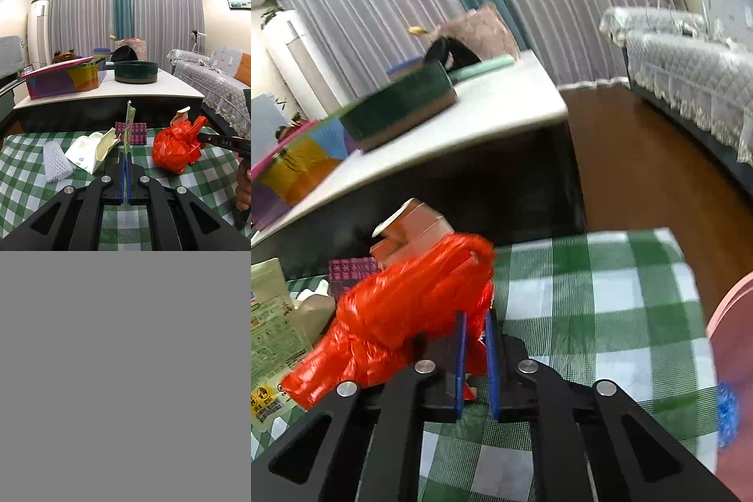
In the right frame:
(1) Estimate how far from the lens the red bag @ [409, 300] is. (Unit: millimetres)
Solution: 106 millimeters
(2) Depth estimate for point [359, 435], please. (Unit: millimetres)
Solution: 47 millimeters
(3) Is point [531, 69] nearer the camera than point [643, 404] is?
Solution: nope
(4) Say how much deeper point [624, 127] sits than point [448, 120]. (Unit: millimetres)
Solution: 759 millimeters
